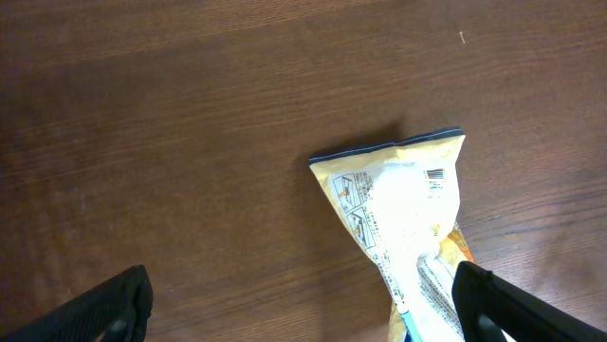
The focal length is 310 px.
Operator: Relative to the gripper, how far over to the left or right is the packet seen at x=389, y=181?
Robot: 2.7 inches right
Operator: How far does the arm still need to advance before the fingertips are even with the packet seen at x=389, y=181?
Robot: 5.9 inches
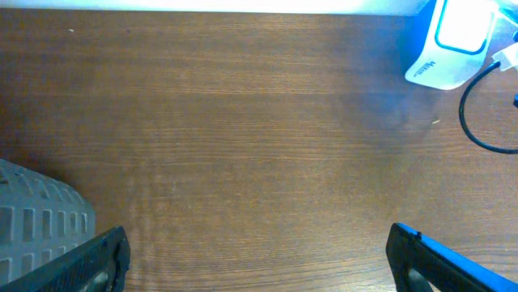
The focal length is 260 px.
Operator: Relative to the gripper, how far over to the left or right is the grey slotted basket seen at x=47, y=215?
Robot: 7.4 inches left
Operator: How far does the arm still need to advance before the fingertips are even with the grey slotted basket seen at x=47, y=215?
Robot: 4.3 inches
